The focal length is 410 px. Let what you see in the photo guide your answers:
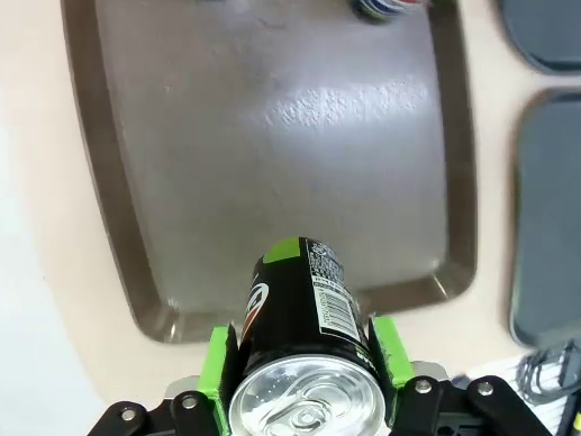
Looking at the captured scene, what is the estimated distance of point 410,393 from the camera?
0.334ft

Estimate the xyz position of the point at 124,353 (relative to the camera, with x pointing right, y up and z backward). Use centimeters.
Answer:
(-16.2, -13.3, -36.0)

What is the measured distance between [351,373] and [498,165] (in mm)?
273

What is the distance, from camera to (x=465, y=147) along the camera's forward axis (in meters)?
0.294

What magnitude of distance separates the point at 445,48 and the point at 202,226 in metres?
0.237

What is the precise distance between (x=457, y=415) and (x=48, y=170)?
13.36 inches

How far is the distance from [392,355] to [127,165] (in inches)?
10.18

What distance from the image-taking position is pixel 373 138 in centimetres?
30.4

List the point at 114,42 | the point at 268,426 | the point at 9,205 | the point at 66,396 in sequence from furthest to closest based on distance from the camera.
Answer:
the point at 66,396, the point at 9,205, the point at 114,42, the point at 268,426

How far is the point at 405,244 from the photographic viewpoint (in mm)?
332

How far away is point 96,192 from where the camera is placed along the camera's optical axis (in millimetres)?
286

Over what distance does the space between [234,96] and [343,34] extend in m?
0.094

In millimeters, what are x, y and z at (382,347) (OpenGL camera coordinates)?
(30, -42, -127)

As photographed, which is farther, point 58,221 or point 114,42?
point 58,221

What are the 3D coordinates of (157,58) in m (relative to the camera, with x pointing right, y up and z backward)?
(-0.099, 0.120, -0.280)

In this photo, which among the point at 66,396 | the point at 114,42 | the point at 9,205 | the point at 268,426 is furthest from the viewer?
the point at 66,396

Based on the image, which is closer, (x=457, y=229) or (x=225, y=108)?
(x=225, y=108)

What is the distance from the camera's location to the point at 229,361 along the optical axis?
5.07 inches

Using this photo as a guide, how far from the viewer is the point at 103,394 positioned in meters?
0.382

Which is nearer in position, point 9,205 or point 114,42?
point 114,42

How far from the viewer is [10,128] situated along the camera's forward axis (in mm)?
290

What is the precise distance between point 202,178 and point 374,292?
0.172 meters

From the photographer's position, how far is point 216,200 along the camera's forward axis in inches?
12.41
